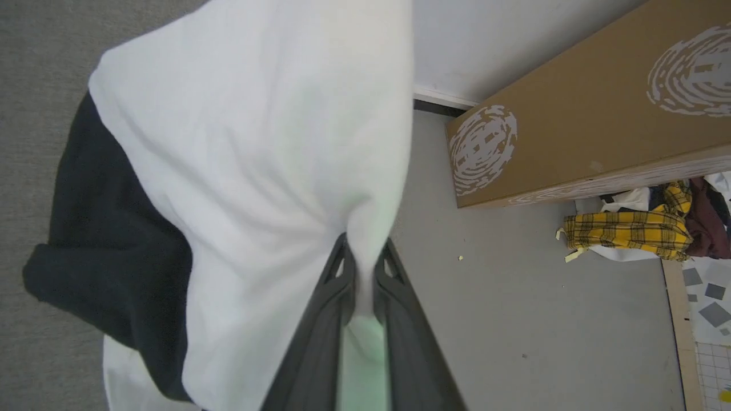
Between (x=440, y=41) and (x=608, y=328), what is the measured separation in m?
1.148

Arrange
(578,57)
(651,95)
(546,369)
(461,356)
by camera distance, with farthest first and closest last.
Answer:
1. (546,369)
2. (461,356)
3. (578,57)
4. (651,95)

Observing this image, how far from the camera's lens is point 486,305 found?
0.750 metres

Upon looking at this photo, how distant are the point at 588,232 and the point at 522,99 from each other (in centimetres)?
60.1

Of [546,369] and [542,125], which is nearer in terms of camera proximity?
[542,125]

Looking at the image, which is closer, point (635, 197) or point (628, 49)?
point (628, 49)

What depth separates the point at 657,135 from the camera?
40.5 centimetres

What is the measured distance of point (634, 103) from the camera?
16.92 inches

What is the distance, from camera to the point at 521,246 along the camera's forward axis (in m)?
0.856

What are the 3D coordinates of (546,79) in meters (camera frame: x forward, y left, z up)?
(0.560, -0.371, 0.255)

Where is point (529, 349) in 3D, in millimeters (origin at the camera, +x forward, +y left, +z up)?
(796, -478, -416)

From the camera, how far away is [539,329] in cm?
82.8

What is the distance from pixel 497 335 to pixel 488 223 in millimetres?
304

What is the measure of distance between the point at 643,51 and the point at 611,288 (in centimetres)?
97.5

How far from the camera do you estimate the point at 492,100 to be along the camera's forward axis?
26.64 inches

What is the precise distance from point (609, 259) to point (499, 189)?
2.618 ft

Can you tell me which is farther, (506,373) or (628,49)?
(506,373)

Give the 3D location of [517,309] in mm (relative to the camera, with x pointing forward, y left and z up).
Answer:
(801, -441, -301)

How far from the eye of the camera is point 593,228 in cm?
90.9

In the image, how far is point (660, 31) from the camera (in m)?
0.395

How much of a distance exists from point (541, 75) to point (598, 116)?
152mm

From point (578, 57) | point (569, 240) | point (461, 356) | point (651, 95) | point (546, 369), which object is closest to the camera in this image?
point (651, 95)

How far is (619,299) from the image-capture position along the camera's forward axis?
1047 mm
